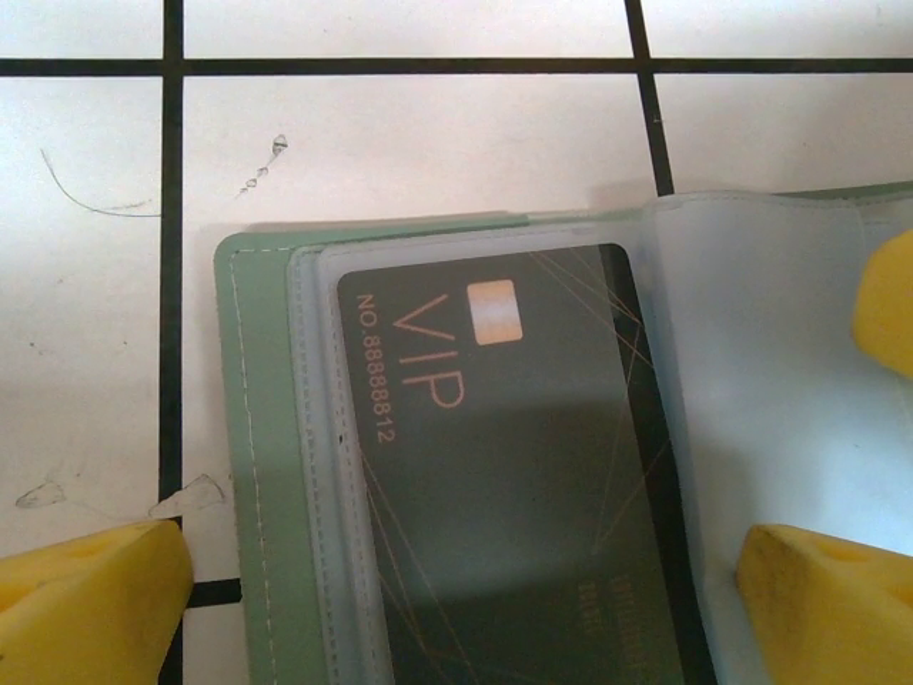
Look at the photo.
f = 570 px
Operator: In order to align with the card holder at (264, 473), should the arm translate left or right?
A: right B: left
Robot: B
Operator: Is it an upward or downward move in the gripper's image to point at the card holder at (264, 473)?
A: down B: up
Robot: B
